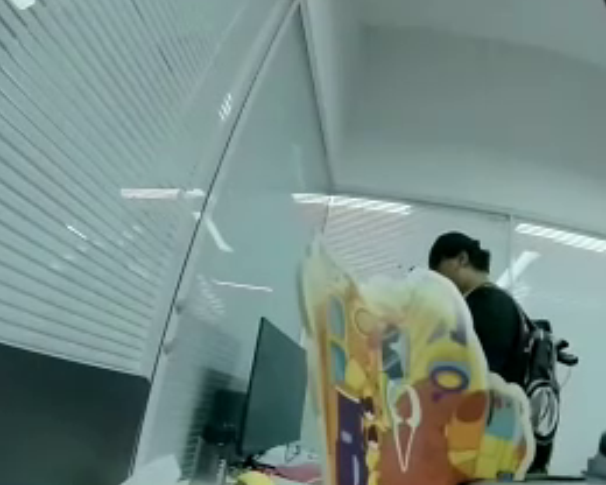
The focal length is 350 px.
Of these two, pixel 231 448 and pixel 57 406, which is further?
pixel 231 448

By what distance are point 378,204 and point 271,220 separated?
1176 millimetres

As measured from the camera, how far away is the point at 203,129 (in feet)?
2.75

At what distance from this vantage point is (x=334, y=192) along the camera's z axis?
240.5 centimetres

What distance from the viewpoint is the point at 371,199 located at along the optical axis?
2389 millimetres

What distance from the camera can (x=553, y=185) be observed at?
220.0cm

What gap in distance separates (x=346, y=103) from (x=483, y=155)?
3.374ft

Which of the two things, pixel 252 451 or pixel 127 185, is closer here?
pixel 127 185

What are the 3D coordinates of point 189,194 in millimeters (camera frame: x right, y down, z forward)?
(-258, -114, 810)

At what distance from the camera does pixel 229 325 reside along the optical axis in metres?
1.09

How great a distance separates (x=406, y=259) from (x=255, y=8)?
63.80 inches

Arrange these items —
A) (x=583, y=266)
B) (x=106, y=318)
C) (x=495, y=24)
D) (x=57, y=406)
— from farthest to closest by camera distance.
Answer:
(x=495, y=24) → (x=583, y=266) → (x=106, y=318) → (x=57, y=406)

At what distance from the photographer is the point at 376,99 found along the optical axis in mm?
2643

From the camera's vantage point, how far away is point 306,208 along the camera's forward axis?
1.88 metres

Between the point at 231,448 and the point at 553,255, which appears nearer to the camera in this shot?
the point at 231,448

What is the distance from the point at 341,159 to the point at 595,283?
192.2 cm

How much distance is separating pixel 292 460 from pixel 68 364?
125.7 centimetres

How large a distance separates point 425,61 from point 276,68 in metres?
2.01

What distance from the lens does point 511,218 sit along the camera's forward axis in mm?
2179

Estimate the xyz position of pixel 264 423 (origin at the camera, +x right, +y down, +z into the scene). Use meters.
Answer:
(-0.118, 0.514, 0.917)

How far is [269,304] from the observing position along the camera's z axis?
1.45m

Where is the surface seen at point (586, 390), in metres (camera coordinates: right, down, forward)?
(1.722, 0.811, 1.615)

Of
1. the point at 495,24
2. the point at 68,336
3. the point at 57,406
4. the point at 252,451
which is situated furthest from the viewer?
the point at 495,24
